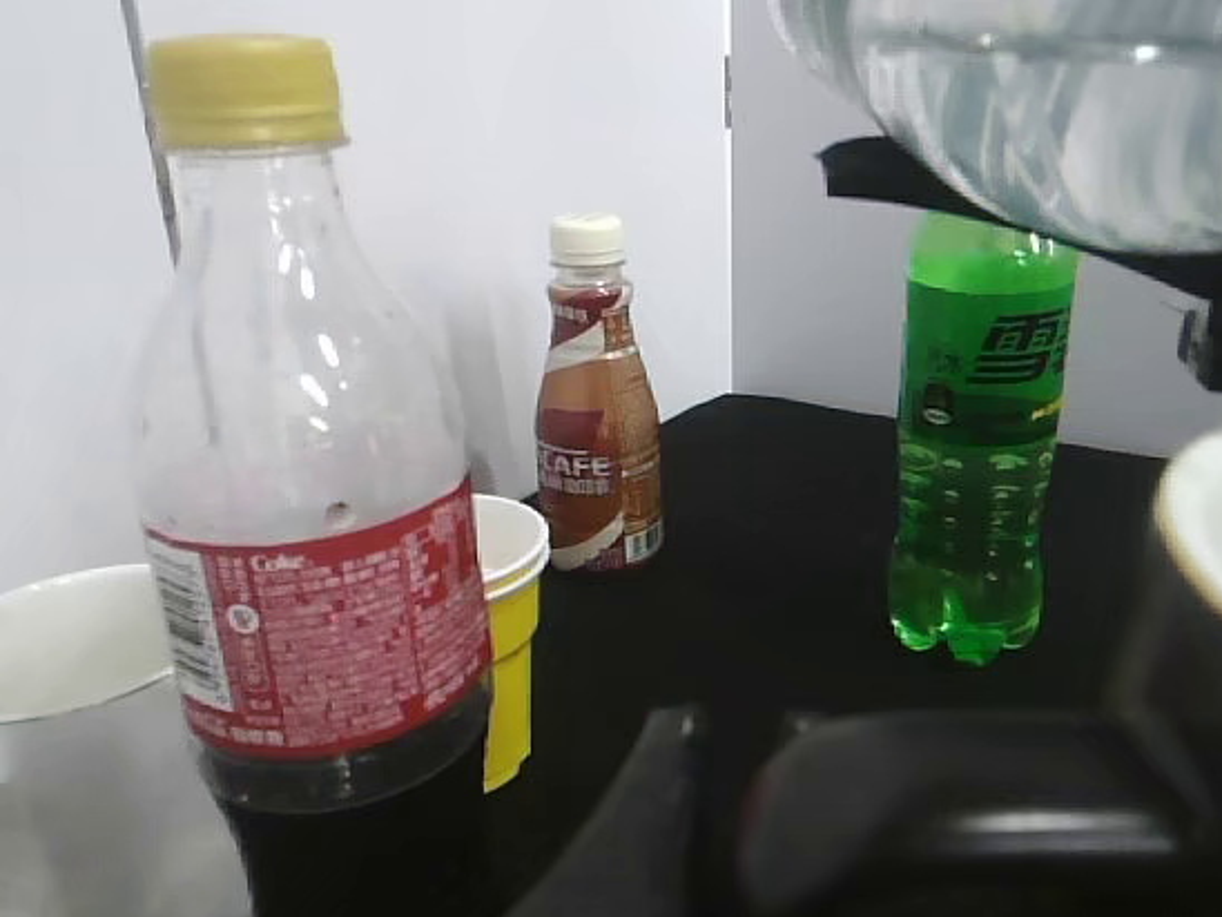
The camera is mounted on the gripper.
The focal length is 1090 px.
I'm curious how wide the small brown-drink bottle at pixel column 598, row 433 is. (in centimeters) approx. 5.1 cm
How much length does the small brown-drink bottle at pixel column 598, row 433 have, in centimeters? approx. 15.8 cm
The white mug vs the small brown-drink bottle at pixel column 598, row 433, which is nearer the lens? the white mug
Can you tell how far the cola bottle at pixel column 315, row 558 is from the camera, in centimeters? approx. 19.6 cm
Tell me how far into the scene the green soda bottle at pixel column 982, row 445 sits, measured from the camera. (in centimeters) approx. 37.8 cm
